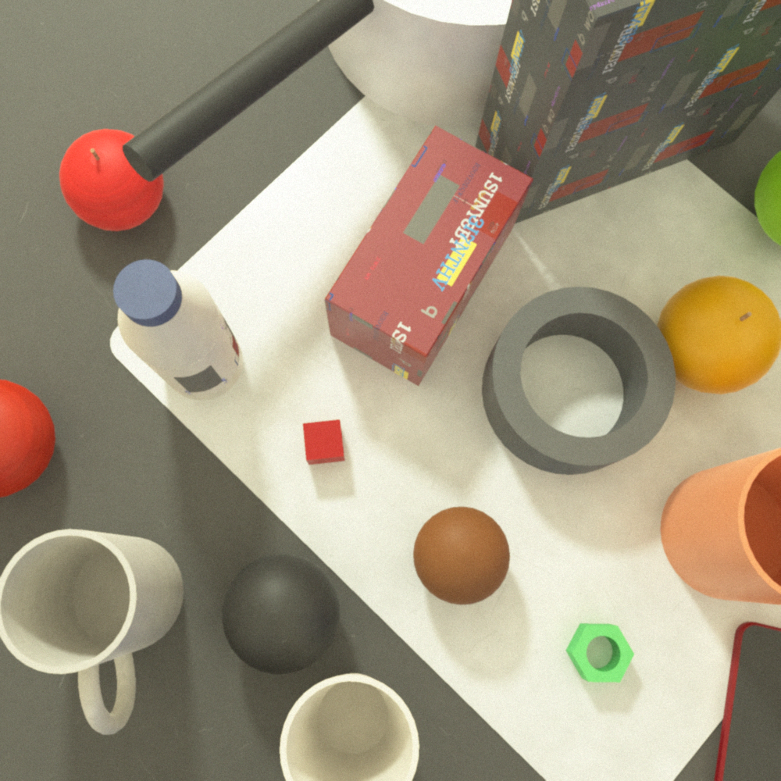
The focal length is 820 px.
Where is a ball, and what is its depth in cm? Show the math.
Pixel: (461, 555)
Edge pixels: (446, 509), (477, 602)
Size in pixels = sqrt((477 - 446)**2 + (602 - 509)**2) = 98 px
Real size ~ 5.5 cm
Distance = focal length * real size / size in pixels = 820 * 5.5 / 98 = 46.0 cm
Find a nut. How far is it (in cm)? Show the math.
Pixel: (617, 657)
Edge pixels: (585, 679), (614, 624)
Size in pixels = sqrt((614 - 585)**2 + (679 - 624)**2) = 62 px
Real size ~ 3.6 cm
Distance = focal length * real size / size in pixels = 820 * 3.6 / 62 = 47.6 cm
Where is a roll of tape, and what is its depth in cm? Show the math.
Pixel: (622, 344)
Edge pixels: (490, 423), (662, 336)
Size in pixels = sqrt((662 - 490)**2 + (423 - 336)**2) = 193 px
Real size ~ 11.6 cm
Distance = focal length * real size / size in pixels = 820 * 11.6 / 193 = 49.3 cm
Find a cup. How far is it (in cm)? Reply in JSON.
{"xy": [349, 733], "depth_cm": 48.5}
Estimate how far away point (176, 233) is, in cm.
55.3
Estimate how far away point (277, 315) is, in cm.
54.2
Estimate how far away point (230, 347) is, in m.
0.49
